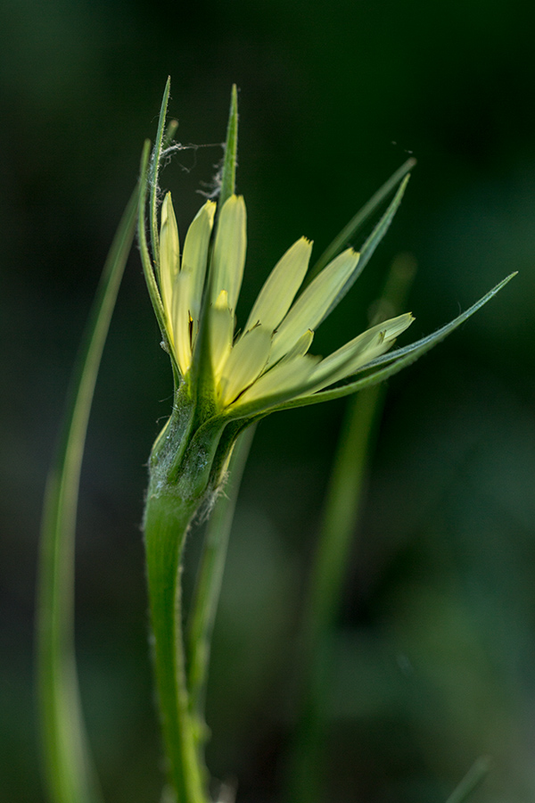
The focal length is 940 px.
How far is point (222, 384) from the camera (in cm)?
9.1
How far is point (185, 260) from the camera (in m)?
0.094
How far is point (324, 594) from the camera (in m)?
0.155
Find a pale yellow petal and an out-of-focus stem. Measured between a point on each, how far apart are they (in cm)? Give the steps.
Pale yellow petal: pixel (168, 255), depth ≈ 9.1 cm
Out-of-focus stem: pixel (211, 578), depth ≈ 12.5 cm
Gap across the image ≈ 3.8 cm
Depth gap = 12.5 - 9.1 = 3.4 cm
Total distance = √(gap across the image² + depth gap²) = √(3.8² + 3.4²) = 5.1 cm
